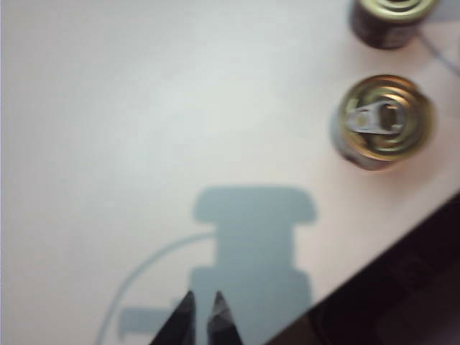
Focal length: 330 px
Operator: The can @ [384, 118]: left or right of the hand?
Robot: right
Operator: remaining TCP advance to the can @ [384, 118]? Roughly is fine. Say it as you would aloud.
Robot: twelve centimetres
